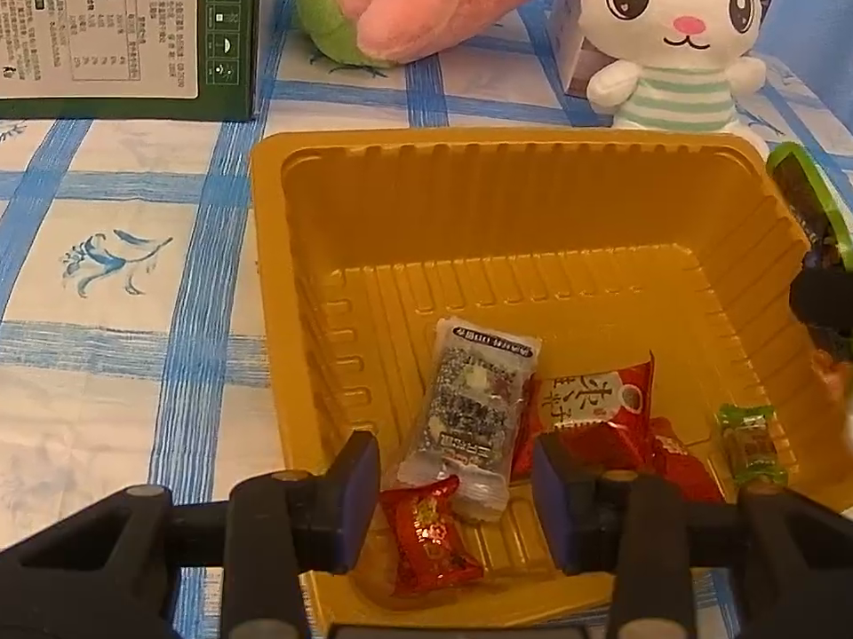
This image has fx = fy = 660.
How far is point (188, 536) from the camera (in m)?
0.086
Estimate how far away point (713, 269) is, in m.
0.362
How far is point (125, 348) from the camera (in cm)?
27.1
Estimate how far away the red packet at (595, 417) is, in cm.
26.8
